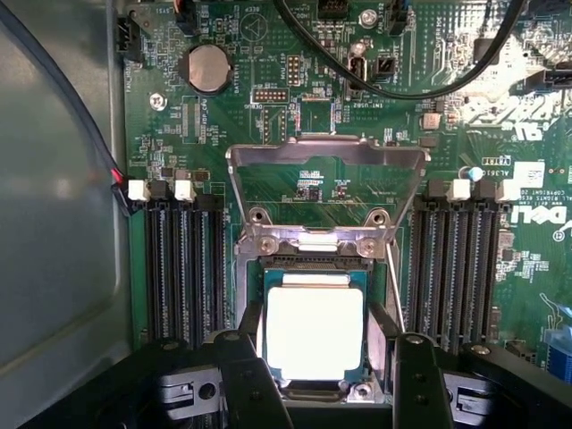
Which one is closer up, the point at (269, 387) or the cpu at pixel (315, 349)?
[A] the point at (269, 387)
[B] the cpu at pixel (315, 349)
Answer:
[A] the point at (269, 387)
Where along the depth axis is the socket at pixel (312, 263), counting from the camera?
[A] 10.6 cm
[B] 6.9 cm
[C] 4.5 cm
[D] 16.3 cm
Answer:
[D] 16.3 cm
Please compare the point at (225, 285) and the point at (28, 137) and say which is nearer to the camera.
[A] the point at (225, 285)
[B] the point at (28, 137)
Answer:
[B] the point at (28, 137)
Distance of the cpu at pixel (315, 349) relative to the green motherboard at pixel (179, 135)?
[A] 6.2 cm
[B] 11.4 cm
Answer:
[B] 11.4 cm
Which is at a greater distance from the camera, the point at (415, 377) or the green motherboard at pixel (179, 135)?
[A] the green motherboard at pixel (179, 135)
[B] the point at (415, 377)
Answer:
[A] the green motherboard at pixel (179, 135)
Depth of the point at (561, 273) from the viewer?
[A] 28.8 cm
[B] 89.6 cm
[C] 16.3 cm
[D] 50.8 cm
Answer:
[C] 16.3 cm
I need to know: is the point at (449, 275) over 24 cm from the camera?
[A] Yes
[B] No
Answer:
[B] No
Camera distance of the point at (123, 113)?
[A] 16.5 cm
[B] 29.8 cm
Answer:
[A] 16.5 cm
